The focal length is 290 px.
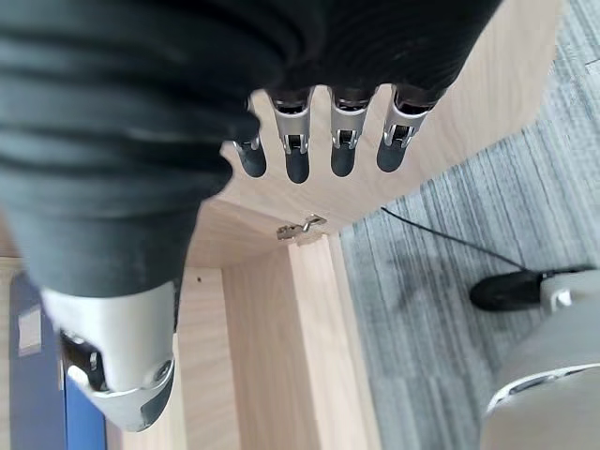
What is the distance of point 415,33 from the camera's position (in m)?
0.059

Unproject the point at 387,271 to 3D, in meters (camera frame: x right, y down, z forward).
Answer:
(0.202, 0.063, 0.573)

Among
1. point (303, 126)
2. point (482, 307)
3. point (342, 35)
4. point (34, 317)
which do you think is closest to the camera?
point (342, 35)

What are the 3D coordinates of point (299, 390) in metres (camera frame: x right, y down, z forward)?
(0.026, 0.274, 0.529)

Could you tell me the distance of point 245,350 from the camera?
0.599m

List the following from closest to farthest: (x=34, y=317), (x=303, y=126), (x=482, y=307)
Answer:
(x=303, y=126) < (x=34, y=317) < (x=482, y=307)

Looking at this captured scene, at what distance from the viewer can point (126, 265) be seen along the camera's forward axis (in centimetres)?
5.8

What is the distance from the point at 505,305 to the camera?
1.623 ft

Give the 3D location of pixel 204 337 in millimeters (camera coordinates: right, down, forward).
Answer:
(-162, 199, 588)

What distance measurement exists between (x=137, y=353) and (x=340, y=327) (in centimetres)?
49.4

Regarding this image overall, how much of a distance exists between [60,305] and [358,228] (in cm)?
57.3

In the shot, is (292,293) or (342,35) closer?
(342,35)

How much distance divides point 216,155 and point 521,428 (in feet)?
0.565

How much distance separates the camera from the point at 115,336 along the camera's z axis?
0.221 ft

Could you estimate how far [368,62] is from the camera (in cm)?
6.8

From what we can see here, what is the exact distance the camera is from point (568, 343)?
0.173m

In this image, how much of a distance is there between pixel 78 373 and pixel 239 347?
563 millimetres

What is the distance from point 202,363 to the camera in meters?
0.573

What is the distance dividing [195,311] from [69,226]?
0.570m

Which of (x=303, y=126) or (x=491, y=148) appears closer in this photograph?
(x=303, y=126)

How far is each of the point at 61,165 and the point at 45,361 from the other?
434 mm

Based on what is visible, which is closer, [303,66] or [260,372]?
[303,66]

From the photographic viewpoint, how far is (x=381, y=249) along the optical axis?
0.583 metres
